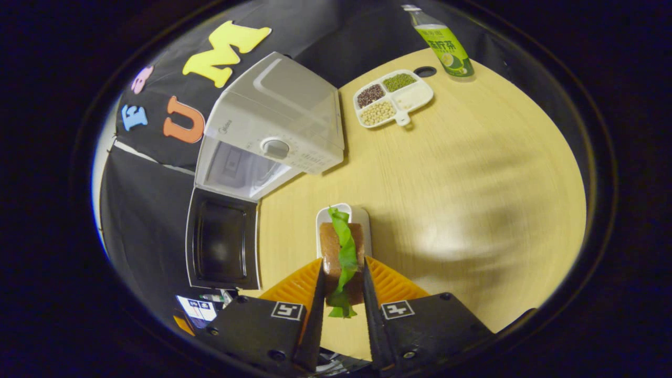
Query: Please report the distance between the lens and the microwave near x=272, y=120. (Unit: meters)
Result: 0.18
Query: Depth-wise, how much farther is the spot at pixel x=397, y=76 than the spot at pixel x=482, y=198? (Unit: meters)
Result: 0.11
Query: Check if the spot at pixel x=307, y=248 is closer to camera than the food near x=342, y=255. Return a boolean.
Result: False
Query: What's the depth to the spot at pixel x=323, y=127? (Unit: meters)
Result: 0.26
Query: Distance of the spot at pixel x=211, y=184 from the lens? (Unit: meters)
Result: 0.40
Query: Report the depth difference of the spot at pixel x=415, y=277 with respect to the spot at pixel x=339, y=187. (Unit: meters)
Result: -0.13
